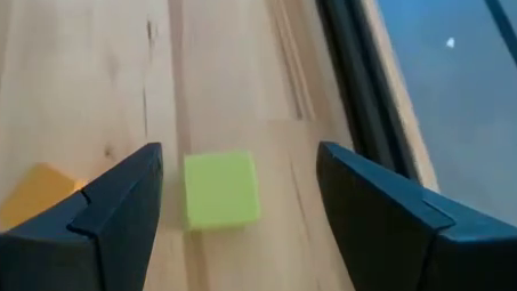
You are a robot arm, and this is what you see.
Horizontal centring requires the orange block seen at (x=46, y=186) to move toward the right.
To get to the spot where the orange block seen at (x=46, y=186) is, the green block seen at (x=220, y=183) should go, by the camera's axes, 7.4 centimetres to the left, 0.2 centimetres down and 0.1 centimetres forward.
